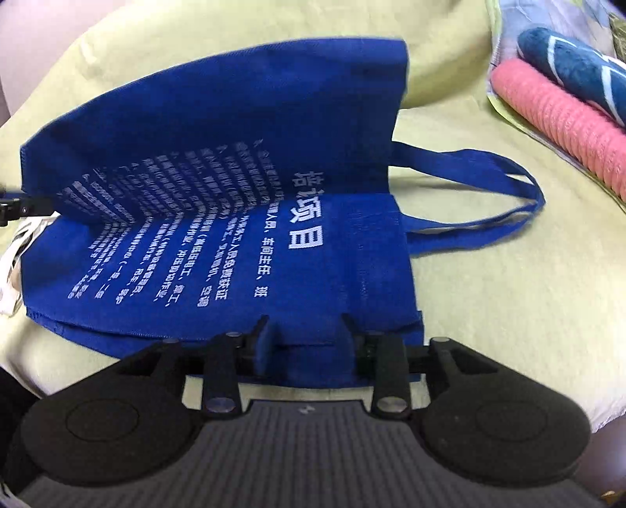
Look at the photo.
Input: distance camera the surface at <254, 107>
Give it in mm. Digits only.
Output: 147
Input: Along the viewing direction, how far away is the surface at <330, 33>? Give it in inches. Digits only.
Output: 16.0
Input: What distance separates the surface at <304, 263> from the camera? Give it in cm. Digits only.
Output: 18.1
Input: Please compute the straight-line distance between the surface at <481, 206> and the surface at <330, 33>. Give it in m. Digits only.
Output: 0.420
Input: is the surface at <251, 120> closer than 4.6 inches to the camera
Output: nope
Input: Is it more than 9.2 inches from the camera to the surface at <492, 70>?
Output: yep
